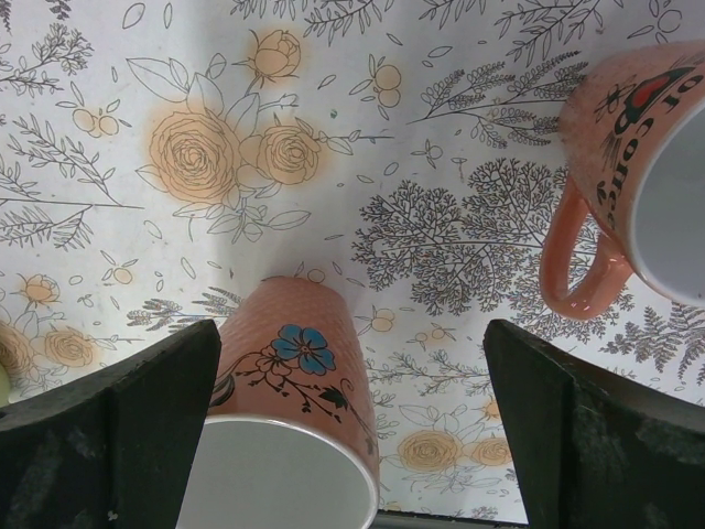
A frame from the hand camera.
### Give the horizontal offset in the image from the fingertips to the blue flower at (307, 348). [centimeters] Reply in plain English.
Taken left-right from the claw, the blue flower at (307, 348) is located 1.6 cm to the left.

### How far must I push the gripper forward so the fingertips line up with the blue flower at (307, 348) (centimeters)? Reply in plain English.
Ignoring sideways offset, the blue flower at (307, 348) is ahead of the fingertips along the approach axis by 0.7 cm.

